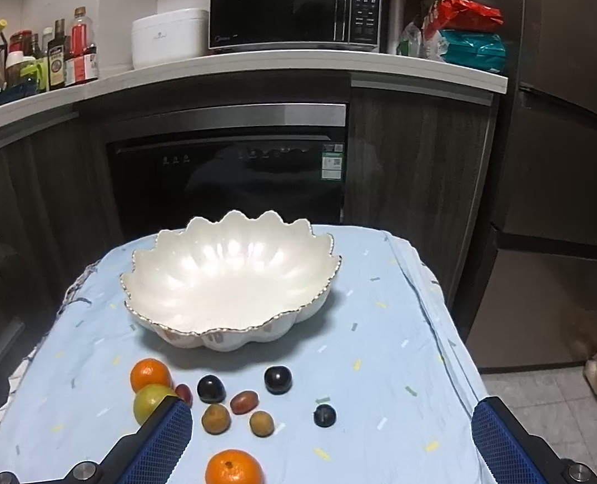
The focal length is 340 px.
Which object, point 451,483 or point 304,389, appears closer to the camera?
point 451,483

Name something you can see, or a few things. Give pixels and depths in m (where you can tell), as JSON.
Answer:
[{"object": "white scalloped bowl", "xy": [229, 283], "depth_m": 0.483}, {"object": "green apple", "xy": [149, 402]}]

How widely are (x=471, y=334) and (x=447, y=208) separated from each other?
339 millimetres

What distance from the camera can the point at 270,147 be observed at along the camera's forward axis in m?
0.735

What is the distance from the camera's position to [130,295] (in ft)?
1.229

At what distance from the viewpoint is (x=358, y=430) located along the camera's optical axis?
0.270 meters

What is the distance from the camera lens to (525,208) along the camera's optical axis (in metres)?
0.630

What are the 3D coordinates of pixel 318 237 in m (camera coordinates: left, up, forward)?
(-0.028, 0.007, 0.483)

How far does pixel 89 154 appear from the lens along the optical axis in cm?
73.6

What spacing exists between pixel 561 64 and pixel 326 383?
28.58 inches

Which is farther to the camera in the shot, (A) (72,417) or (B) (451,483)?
(A) (72,417)

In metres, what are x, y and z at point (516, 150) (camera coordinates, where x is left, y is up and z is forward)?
(-0.440, 0.210, 0.588)

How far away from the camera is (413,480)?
0.218 metres

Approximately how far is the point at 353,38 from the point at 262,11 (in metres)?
0.244

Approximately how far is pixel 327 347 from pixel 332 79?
1.768ft

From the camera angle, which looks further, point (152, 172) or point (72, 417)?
point (152, 172)

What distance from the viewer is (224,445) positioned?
10.26 inches

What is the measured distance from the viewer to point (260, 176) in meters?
0.768
